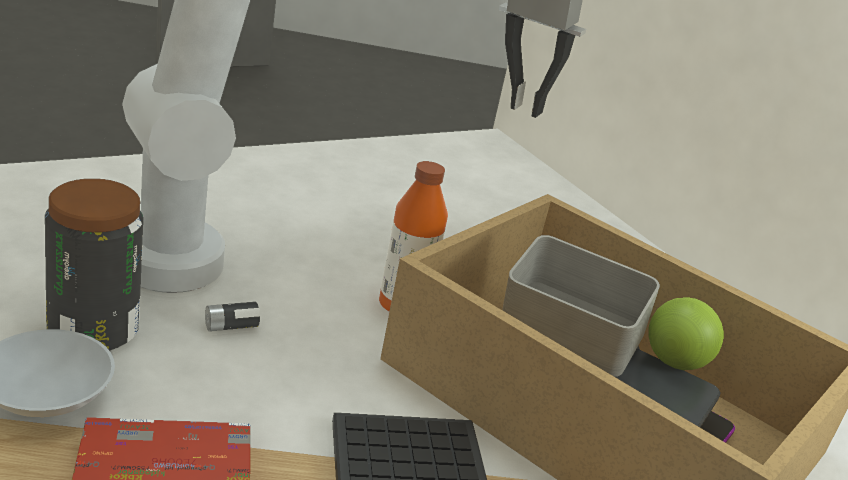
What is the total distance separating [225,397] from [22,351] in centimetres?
18.3

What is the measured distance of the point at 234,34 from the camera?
0.91m

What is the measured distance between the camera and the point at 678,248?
1.27 meters

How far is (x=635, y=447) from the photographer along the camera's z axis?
79.1cm

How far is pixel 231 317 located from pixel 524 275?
0.974ft

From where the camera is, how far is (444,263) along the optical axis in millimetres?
952

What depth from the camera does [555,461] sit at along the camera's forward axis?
2.793 feet

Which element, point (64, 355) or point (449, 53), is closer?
point (64, 355)

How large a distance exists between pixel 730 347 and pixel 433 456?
0.35m

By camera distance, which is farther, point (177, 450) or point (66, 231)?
point (66, 231)

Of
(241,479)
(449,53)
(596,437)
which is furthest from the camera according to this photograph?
(449,53)

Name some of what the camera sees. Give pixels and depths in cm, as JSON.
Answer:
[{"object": "bowl", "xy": [52, 372], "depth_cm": 85.0}, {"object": "battery", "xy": [232, 316], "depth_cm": 94.8}]

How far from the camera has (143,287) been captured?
992mm

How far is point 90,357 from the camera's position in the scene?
2.812 ft

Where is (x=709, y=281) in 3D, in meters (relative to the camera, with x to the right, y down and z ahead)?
(0.294, 0.043, 0.980)

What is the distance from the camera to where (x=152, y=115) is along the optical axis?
907mm

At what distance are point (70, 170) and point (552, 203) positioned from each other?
0.60 meters

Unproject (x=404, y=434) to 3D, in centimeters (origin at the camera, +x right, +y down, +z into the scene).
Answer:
(-1.7, 17.3, 84.6)
